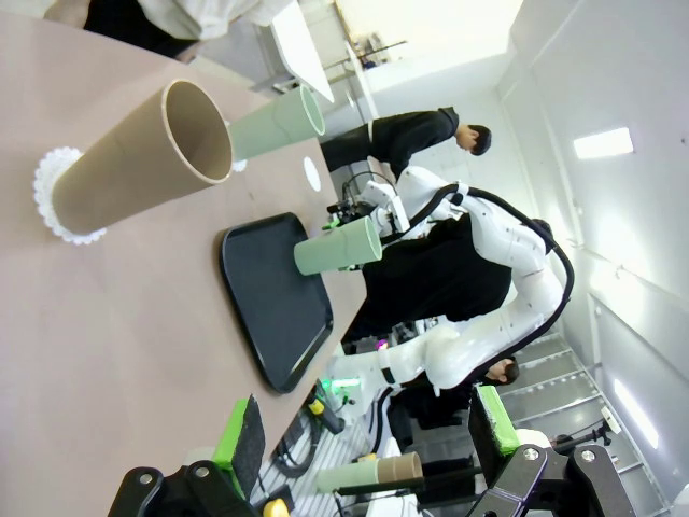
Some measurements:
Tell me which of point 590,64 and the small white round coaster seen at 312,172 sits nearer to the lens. The small white round coaster seen at 312,172.
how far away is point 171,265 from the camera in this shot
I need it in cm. Around 42.7 cm.
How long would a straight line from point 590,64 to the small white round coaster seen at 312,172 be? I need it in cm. Around 294.6 cm.
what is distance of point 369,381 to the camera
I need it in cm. Around 108.4 cm.
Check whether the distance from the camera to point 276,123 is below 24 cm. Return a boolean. False
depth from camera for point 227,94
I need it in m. Around 0.679 m.
